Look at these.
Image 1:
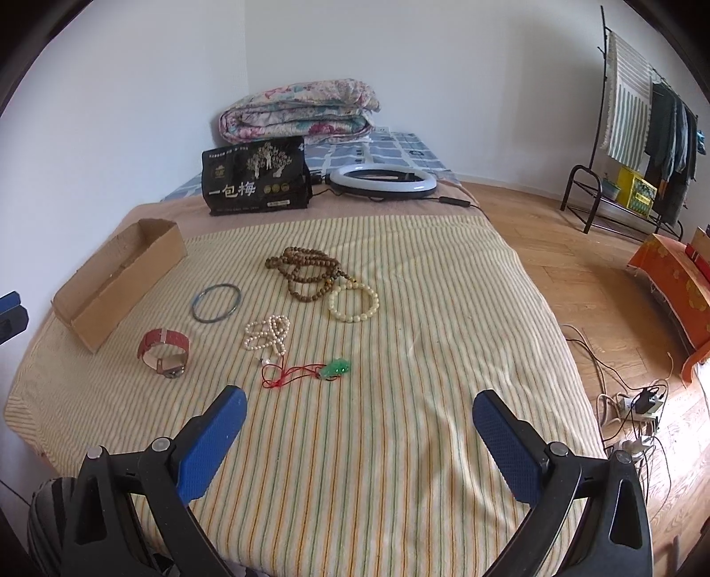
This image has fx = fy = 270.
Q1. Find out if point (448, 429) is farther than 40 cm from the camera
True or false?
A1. false

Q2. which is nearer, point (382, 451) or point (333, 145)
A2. point (382, 451)

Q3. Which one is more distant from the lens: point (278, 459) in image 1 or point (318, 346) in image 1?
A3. point (318, 346) in image 1

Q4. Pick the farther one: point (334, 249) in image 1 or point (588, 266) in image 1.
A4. point (588, 266) in image 1

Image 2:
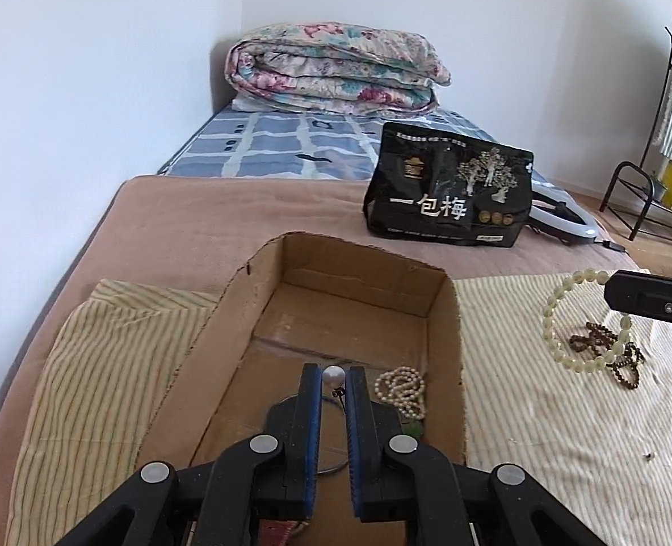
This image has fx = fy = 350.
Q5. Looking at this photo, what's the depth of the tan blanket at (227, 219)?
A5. ~45.8 cm

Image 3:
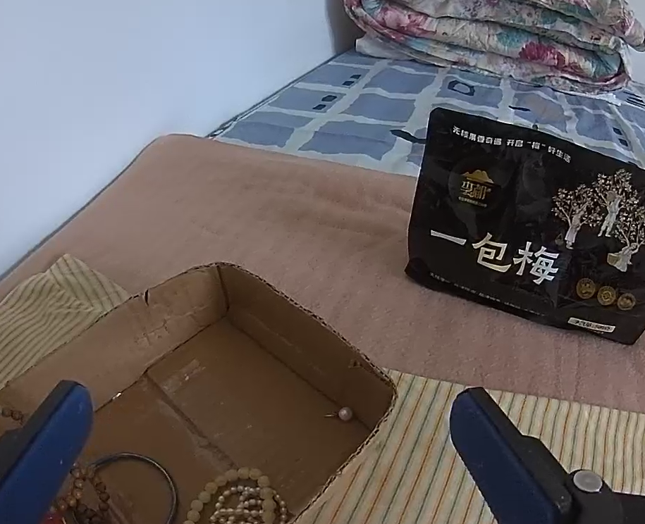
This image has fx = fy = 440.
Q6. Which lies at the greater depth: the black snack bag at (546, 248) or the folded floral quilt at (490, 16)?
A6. the folded floral quilt

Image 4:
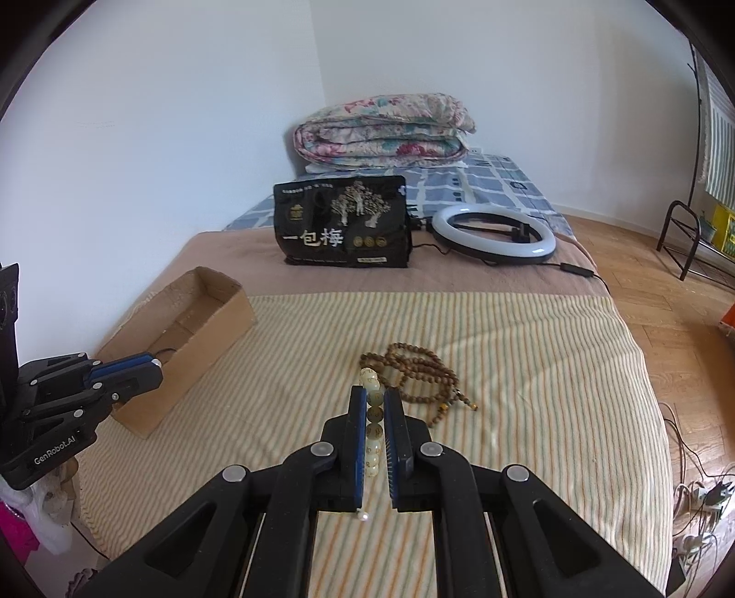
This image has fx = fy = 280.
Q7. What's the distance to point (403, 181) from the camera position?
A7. ~38.6 cm

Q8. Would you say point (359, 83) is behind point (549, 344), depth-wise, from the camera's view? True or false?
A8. true

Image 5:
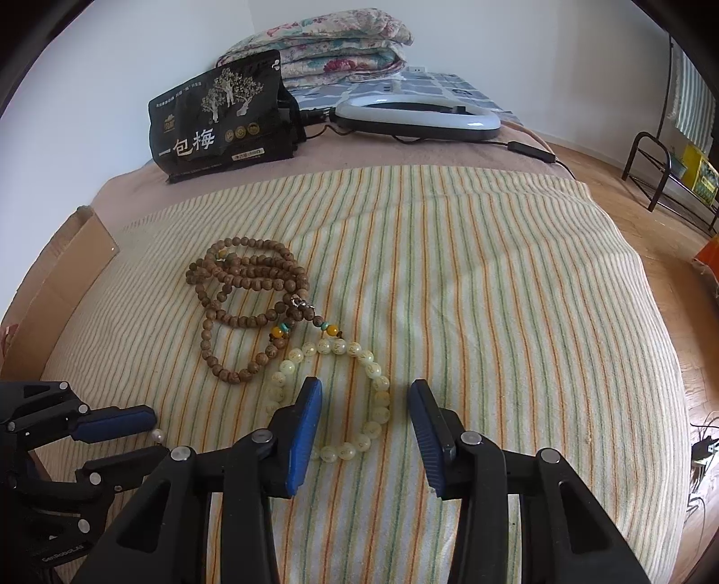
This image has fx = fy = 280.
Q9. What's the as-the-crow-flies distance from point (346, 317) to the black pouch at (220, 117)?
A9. ~32.4 cm

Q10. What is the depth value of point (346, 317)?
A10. ~14.8 cm

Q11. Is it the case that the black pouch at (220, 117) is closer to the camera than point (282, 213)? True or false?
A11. false

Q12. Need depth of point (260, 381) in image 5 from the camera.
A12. ~13.3 cm

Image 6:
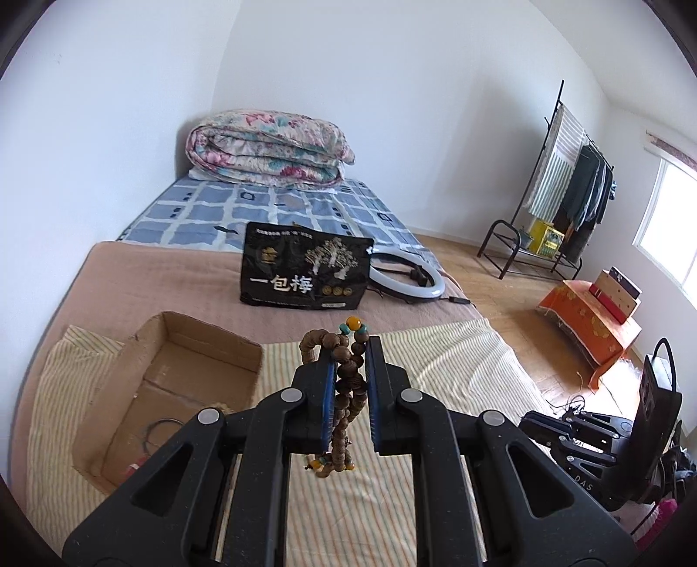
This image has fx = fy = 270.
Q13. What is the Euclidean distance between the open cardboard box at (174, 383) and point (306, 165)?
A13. ~104.3 cm

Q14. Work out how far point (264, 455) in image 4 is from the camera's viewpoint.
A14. ~24.5 cm

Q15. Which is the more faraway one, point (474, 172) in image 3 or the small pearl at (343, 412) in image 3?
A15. point (474, 172) in image 3

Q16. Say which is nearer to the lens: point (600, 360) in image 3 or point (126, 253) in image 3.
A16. point (600, 360) in image 3

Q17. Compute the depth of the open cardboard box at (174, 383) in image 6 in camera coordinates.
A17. ~28.0 cm

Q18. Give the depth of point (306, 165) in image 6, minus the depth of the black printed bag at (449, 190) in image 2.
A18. 67.3 cm

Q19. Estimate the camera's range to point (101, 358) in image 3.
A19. ~26.3 cm

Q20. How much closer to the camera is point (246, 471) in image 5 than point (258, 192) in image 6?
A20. 94.5 cm

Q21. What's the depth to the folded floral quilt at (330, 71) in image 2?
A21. ~99.6 cm

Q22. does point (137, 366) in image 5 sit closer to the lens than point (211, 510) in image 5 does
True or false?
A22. false

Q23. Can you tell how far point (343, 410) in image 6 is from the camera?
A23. ~10.9 cm

